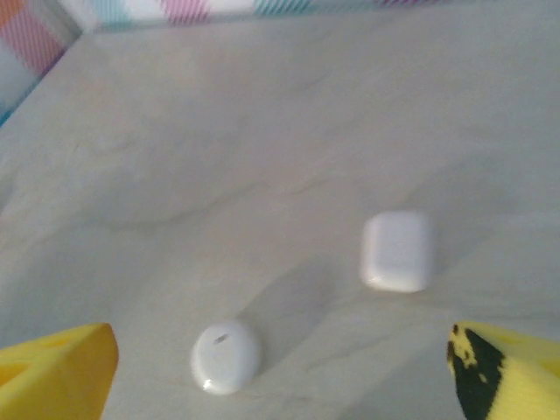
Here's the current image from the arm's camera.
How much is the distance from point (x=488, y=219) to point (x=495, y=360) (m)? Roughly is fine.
0.20 metres

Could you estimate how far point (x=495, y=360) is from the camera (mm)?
74 millimetres

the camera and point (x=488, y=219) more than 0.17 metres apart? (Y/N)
Y

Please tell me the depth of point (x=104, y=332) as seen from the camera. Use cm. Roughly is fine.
9 centimetres

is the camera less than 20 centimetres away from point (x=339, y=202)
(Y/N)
N

